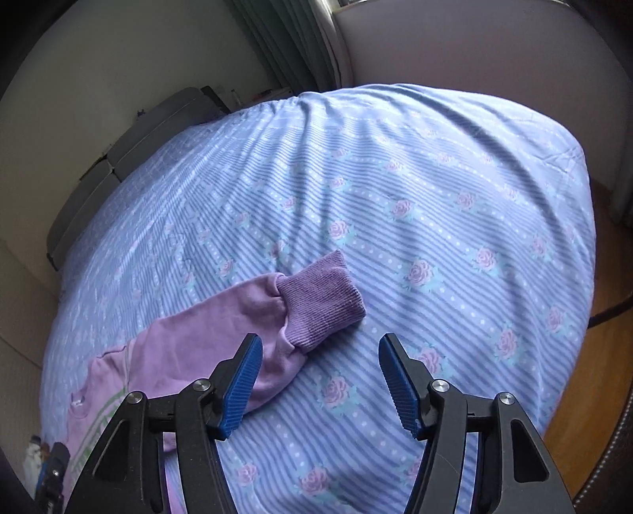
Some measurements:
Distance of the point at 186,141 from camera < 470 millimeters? no
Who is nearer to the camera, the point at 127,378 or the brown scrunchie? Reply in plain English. The camera can't see the brown scrunchie from here.
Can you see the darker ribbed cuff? yes
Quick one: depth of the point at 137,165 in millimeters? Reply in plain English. The depth is 1214 millimeters.
